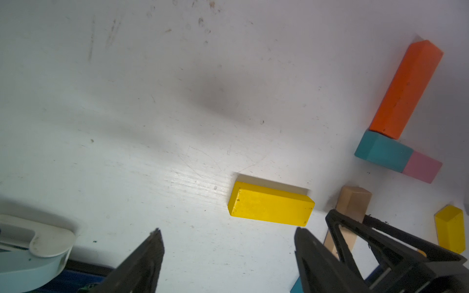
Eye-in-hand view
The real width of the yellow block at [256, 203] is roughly 3.3cm.
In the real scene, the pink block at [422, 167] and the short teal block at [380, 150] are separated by 7.9cm, point to point.
